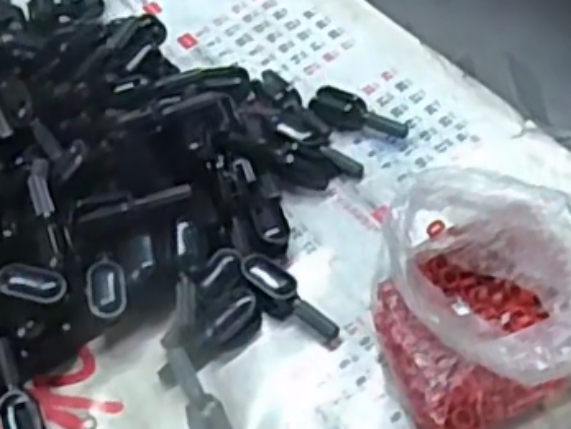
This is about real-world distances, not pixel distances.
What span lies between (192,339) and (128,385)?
0.028 m

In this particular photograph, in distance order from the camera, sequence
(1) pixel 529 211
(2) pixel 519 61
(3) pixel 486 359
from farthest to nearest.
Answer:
1. (2) pixel 519 61
2. (1) pixel 529 211
3. (3) pixel 486 359

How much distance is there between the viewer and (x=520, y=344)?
29.2 centimetres

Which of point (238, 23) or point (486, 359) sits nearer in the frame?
point (486, 359)

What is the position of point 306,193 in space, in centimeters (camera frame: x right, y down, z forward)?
(0.8, -0.9, 36.7)

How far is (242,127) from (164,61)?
59 mm

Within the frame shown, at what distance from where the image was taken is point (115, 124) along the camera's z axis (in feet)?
1.159

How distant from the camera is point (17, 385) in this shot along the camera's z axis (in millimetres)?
320

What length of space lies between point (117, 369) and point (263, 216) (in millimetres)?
79

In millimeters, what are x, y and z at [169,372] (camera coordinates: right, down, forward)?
(-41, 56, 325)

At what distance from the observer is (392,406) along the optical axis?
312mm

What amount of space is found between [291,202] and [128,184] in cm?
6.5

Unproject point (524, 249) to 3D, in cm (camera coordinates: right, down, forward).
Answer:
(8.4, 1.2, 32.1)

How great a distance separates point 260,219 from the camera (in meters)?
0.352

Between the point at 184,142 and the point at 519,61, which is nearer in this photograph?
the point at 184,142

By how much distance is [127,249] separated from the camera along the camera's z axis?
1.096 ft

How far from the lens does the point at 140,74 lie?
382 mm

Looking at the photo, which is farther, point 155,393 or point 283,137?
point 283,137

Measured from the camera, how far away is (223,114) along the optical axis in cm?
36.8

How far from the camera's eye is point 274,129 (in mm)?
375

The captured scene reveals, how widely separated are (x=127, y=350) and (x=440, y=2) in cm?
21.6

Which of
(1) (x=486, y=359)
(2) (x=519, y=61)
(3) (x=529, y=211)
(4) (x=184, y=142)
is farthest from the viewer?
(2) (x=519, y=61)

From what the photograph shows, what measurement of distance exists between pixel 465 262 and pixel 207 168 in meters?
0.103
